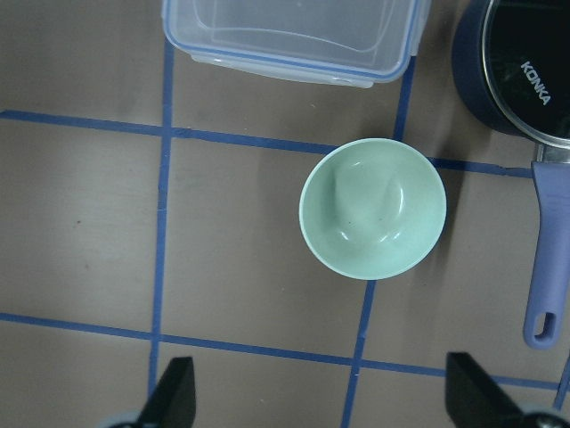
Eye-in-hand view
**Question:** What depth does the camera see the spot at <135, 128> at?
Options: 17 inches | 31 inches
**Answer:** 17 inches

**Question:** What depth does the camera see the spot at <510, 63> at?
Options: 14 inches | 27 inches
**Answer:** 14 inches

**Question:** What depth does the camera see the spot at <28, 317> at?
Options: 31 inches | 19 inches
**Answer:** 19 inches

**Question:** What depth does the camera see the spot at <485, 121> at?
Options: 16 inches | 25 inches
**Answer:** 16 inches

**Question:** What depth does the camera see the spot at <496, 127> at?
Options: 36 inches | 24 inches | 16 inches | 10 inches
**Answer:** 16 inches

